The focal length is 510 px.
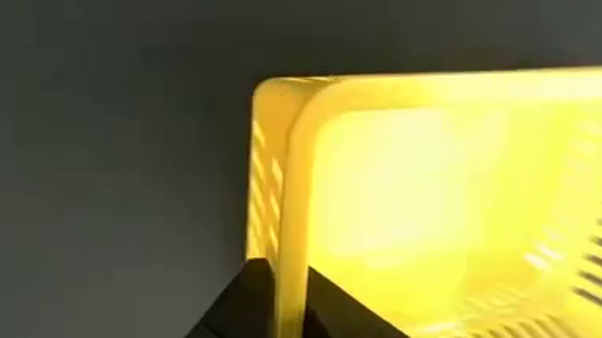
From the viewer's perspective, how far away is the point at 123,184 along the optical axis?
0.15 metres

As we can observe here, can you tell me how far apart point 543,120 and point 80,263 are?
6.04 inches

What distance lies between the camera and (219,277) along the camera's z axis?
0.540ft

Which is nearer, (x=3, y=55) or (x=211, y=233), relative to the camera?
(x=3, y=55)

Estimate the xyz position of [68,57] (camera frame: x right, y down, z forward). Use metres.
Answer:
(-0.066, -0.032, 0.141)

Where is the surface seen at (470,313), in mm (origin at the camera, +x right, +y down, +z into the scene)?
(58, 50, 183)

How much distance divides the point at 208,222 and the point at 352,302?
84 mm

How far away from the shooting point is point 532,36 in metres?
0.17

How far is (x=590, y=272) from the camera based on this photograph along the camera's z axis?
0.18 m

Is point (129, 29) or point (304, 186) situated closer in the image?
point (304, 186)

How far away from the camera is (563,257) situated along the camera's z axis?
18.5cm

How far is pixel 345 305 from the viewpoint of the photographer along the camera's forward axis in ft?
0.27

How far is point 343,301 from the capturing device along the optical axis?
0.277ft

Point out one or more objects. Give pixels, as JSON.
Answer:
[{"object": "yellow basket", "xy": [275, 219]}]

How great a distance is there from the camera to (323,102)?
0.238ft

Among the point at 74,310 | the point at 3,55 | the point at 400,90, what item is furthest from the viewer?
the point at 74,310

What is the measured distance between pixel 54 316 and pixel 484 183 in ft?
0.48

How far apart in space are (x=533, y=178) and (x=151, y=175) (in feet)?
0.41
